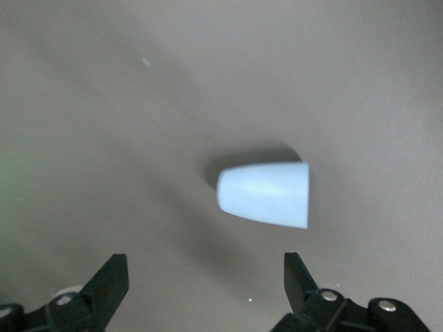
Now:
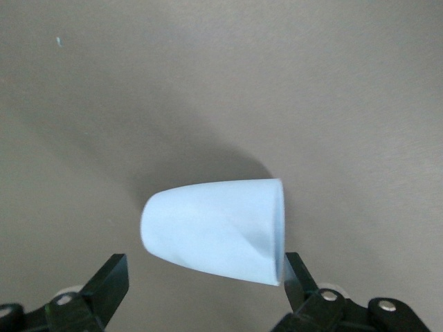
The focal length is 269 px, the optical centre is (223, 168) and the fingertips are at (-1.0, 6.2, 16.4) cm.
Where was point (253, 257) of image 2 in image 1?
[296, 214]
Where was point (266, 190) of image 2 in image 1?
[300, 170]
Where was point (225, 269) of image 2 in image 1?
[276, 220]
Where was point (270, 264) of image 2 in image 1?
[305, 217]
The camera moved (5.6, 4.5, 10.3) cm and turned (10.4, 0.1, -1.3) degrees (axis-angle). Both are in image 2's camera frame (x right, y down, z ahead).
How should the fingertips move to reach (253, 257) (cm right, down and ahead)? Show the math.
In image 1: (296, 214)
Lens distortion: small
With the camera's turn undone = (296, 214) rotated by (-10.4, -0.1, 1.3) degrees = (297, 268)
Shift in x = 297 - 253 = 44 px
Pixels from centre = 297 - 223 = 74 px
Depth = (focal length · move right - pixels from centre · move ahead) / shift = (269 · 5.6 - 74 · 10.3) / 44 = (1506.4 - 762.2) / 44 = 744.2 / 44 = 16.9 cm
Right of the camera = (x - centre x) · depth / focal length = (253 - 223) · 16.9 / 269 = 1.9 cm
Down from the camera = (y - centre y) · depth / focal length = (257 - 168) · 16.9 / 269 = 5.6 cm
Offset = (right, down, depth) - fingertips = (1.9, 5.6, 16.9) - (-1.0, 6.2, 16.4) = (2.9, -0.6, 0.5) cm
Would the fingertips close on that exact spot? maybe
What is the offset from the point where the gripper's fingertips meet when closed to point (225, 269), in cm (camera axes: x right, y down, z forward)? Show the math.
In image 1: (276, 220)
Lens distortion: small
With the camera's turn undone = (276, 220) rotated by (-10.4, -0.1, 1.3) degrees = (277, 274)
Shift in x = 277 - 225 = 52 px
Pixels from centre = 277 - 223 = 54 px
Depth = (focal length · move right - pixels from centre · move ahead) / shift = (269 · 5.6 - 54 · 10.3) / 52 = (1506.4 - 556.2) / 52 = 950.2 / 52 = 18.3 cm
Right of the camera = (x - centre x) · depth / focal length = (225 - 223) · 18.3 / 269 = 0.1 cm
Down from the camera = (y - centre y) · depth / focal length = (269 - 168) · 18.3 / 269 = 6.9 cm
Offset = (right, down, depth) - fingertips = (0.1, 6.9, 18.3) - (-1.0, 6.2, 16.4) = (1.1, 0.7, 1.9) cm
Would the fingertips close on that exact spot? no
